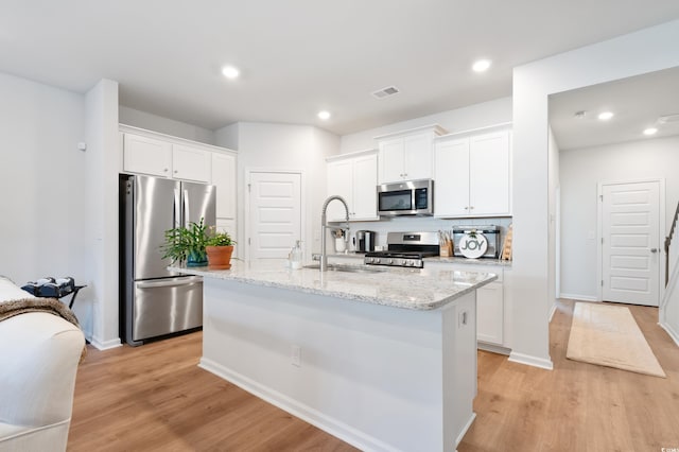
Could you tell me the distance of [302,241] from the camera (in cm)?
471

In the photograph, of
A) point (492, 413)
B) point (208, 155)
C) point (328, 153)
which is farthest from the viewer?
point (328, 153)

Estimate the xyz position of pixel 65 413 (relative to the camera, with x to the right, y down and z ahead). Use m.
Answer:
(-0.84, 0.57, 1.02)

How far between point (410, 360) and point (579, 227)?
5.47 m

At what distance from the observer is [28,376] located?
947mm

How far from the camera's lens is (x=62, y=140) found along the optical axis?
3539 millimetres

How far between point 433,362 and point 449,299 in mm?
362

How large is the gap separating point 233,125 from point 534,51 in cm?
368

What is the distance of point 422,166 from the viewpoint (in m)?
4.00

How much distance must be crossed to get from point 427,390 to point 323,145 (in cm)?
401

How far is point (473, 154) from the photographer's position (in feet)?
11.9

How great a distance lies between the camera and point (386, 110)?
420cm

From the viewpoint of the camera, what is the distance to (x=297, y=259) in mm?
2332

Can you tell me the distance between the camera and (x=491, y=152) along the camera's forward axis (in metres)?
3.50

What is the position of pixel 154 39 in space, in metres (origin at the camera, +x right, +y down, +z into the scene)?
(-1.48, -1.49, 2.65)

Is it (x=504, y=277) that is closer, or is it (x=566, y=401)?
(x=566, y=401)

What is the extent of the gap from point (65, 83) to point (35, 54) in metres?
0.58

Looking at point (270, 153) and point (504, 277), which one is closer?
point (504, 277)

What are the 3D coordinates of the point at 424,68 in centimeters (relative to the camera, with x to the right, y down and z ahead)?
(80, -148, 311)

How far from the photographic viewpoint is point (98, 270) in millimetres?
3398

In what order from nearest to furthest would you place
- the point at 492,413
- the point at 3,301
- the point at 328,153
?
the point at 3,301
the point at 492,413
the point at 328,153

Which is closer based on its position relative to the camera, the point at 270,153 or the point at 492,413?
the point at 492,413

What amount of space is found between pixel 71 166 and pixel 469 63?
420cm
